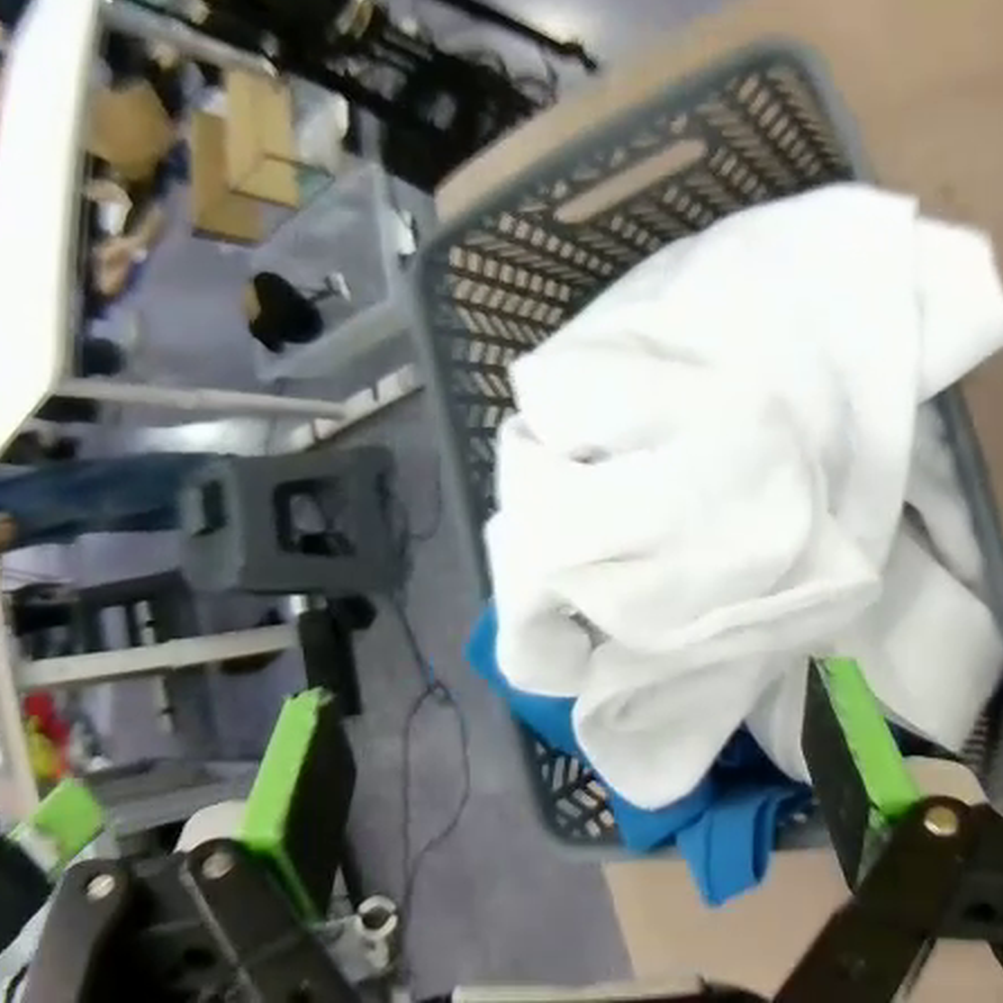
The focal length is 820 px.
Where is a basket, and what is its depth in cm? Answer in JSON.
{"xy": [752, 131], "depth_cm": 34.2}
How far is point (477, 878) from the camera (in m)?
1.725
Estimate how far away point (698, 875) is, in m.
0.282
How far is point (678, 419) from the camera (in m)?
0.284
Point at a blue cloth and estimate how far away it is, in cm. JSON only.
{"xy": [720, 824], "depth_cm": 29.2}
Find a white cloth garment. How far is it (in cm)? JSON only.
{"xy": [720, 453], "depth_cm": 26.6}
